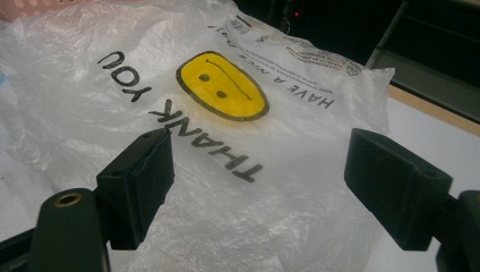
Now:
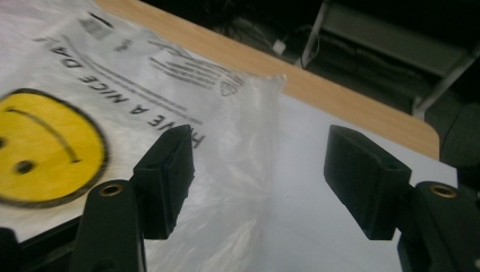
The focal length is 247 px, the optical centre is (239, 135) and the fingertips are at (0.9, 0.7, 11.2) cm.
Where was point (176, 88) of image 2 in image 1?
[307, 69]
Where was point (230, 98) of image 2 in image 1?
[354, 77]
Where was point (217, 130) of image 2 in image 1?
[346, 97]
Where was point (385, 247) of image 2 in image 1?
out of view
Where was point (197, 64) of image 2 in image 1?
[326, 53]
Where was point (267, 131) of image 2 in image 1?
[380, 104]
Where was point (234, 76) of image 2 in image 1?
[355, 64]
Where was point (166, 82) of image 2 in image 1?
[299, 65]
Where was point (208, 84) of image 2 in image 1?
[337, 66]
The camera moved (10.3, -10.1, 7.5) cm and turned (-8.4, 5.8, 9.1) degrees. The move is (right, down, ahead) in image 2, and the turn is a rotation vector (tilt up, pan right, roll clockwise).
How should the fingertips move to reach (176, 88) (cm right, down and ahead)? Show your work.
Match in image 1: (307, 69)
Lens distortion: small
Corrected for the turn = (307, 69) rotated by (8.4, -5.8, -9.1) degrees = (269, 22)
Disparity in x = 269 − 176 = 93 px
Pixels from centre = 269 − 239 = 30 px
Depth = (focal length × move right − pixels from centre × move ahead) / disparity = (247 × 10.3 − 30 × 7.5) / 93 = (2544.1 − 225) / 93 = 2319.1 / 93 = 24.9 cm
Right of the camera = (x − centre x) × depth / focal length = (176 − 239) × 24.9 / 247 = -6.4 cm
Down from the camera = (y − centre y) × depth / focal length = (88 − 135) × 24.9 / 247 = -4.7 cm
From the fingertips = (right, down, depth) − fingertips = (-6.4, -4.7, 24.9) − (0.9, 0.7, 11.2) = (-7.3, -5.4, 13.7) cm
Is that point where the fingertips would close? no
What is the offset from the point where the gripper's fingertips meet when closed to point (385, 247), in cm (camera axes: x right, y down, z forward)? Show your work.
Match in image 1: out of view, so can't triangulate
Estimated depth ≈ 19.6 cm
Right of the camera ≈ 11.7 cm
Down from the camera ≈ 9.0 cm
From the fingertips = (right, down, depth) − fingertips = (11.7, 9.0, 19.6) − (0.9, 0.7, 11.2) = (10.8, 8.3, 8.4) cm
Is that point where the fingertips would close? no
